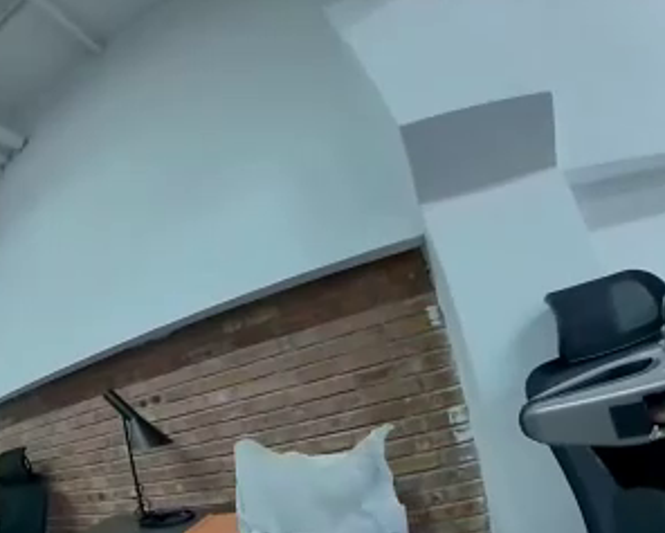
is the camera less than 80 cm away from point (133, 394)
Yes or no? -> no
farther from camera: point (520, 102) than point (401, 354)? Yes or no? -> no
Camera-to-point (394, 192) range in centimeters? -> around 103.8 cm
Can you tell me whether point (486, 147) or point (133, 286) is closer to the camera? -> point (486, 147)
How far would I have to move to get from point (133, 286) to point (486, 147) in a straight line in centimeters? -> around 120.0 cm
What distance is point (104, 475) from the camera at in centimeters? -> around 109.3 cm
